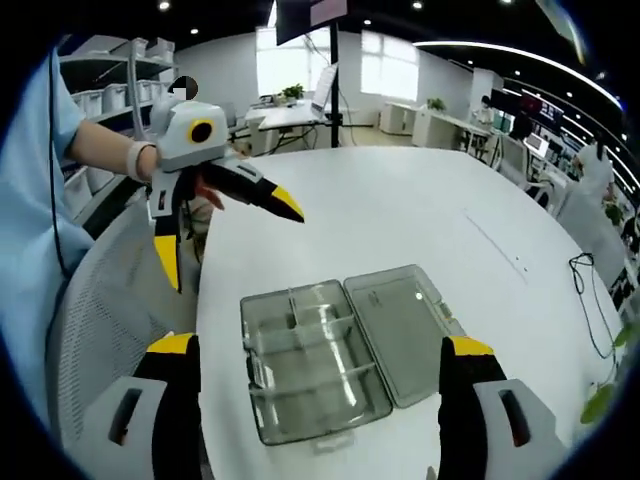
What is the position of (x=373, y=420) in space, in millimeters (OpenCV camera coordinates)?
(43, 144, 126)

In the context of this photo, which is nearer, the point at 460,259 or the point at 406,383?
the point at 406,383

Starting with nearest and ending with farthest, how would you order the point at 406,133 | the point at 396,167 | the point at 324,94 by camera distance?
1. the point at 396,167
2. the point at 324,94
3. the point at 406,133

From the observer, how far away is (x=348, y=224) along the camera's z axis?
389mm

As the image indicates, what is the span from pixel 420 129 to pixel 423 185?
11.189 ft

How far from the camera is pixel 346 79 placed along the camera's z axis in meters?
3.51

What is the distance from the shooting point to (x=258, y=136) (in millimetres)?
2550

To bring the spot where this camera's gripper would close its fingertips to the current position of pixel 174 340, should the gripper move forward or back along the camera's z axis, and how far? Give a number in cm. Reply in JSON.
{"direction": "back", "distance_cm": 4.4}

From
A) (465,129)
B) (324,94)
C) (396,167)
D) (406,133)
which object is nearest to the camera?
(396,167)

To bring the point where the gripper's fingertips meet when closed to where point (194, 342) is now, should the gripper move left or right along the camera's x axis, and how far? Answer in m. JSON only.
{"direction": "left", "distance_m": 0.070}

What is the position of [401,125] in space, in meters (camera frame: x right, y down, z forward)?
(1.749, -2.599, 3.839)

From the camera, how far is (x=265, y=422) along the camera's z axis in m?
0.15

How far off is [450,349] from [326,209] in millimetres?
369

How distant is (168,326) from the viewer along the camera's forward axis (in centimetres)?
21.5

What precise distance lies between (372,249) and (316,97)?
0.81m

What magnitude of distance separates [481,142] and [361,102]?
2.69 metres

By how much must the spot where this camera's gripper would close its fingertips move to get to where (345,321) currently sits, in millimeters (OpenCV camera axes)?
(20, 13, 72)

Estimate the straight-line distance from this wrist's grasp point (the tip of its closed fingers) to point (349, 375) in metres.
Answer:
0.11

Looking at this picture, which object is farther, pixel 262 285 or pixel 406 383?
pixel 262 285

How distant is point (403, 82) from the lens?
11.636ft

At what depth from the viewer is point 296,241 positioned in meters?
0.35

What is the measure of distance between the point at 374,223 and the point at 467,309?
228 millimetres

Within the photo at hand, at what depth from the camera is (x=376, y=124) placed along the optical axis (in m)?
4.26

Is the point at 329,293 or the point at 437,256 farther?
the point at 437,256

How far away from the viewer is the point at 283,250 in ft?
1.11

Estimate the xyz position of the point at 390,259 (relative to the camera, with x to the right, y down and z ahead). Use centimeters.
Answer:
(10.9, 2.3, 32.1)

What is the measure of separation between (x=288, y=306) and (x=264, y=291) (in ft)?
0.17
